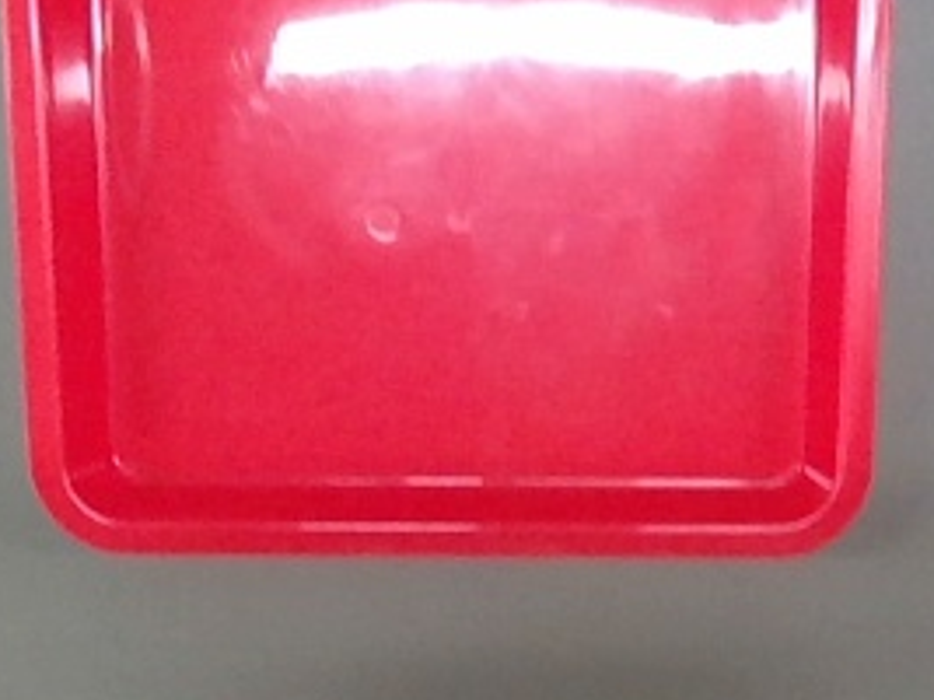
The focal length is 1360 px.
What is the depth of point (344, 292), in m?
0.548
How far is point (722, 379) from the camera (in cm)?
56.0
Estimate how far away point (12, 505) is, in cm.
55.8
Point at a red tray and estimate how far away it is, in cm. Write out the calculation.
Position in the image: (449, 183)
Edges: (19, 203), (879, 203)
Span in pixels = 879 − 19 = 860 px
Real span ≈ 32.7 cm
Distance from the camera = focal length × real span / span in pixels = 1360 × 32.7 / 860 = 51.7 cm
